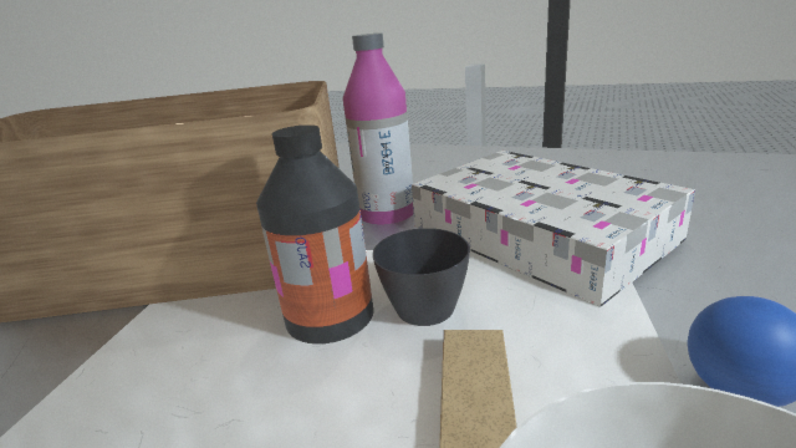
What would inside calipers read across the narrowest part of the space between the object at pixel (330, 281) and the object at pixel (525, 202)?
about 11.0 cm
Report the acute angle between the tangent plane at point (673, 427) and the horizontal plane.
about 83 degrees
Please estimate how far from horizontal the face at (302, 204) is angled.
about 54 degrees
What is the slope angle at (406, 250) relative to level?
about 78 degrees
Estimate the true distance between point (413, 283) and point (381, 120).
about 20.5 cm
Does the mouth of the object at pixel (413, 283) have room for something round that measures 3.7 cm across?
yes
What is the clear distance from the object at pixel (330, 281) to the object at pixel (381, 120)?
about 12.9 cm
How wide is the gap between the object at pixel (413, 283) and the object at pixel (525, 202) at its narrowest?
about 5.3 cm
